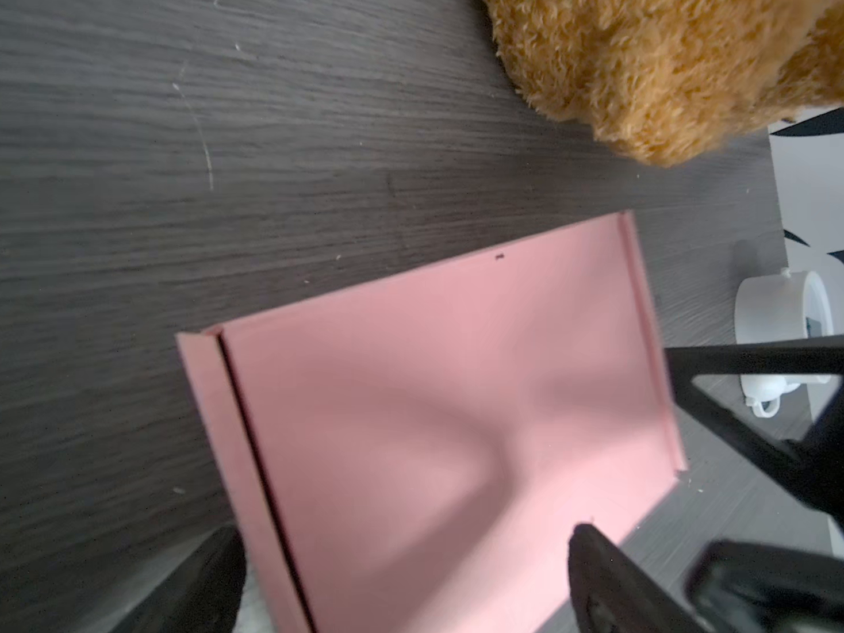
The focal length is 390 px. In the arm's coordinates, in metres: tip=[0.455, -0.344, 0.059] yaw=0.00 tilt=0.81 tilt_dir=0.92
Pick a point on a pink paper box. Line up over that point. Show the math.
Pink paper box: pixel (436, 413)
Spot straight below the gripper: (399, 552)
Gap right in the image ≈ 0.008 m
Gap up in the image ≈ 0.031 m
Image right, in the arm's axes = (cos(yaw), sin(yaw)) = (cos(0.00), sin(0.00)) = (1.000, 0.000)
Image up, in the arm's axes = (-sin(yaw), cos(yaw)) = (0.000, 1.000)
Move = gap right × image right + gap up × image up = 0.008 × (1.000, 0.000) + 0.031 × (0.000, 1.000) = (0.008, 0.031) m
New position = tip + move = (0.455, -0.344) + (0.008, 0.031) = (0.463, -0.313) m
Length of the move = √(0.008² + 0.031²) = 0.032 m
Lined up already (within 0.02 m)? 0.032 ≥ 0.02, so no
